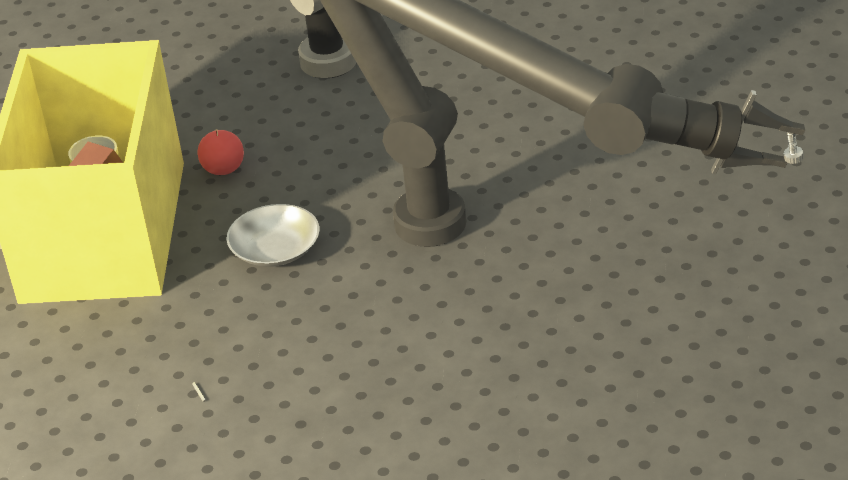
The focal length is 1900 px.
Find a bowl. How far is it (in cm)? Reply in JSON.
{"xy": [273, 234], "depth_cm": 267.8}
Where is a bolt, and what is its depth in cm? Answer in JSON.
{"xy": [793, 150], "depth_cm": 235.9}
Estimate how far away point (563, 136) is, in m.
2.807
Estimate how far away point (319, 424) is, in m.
2.382
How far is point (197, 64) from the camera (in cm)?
303.7
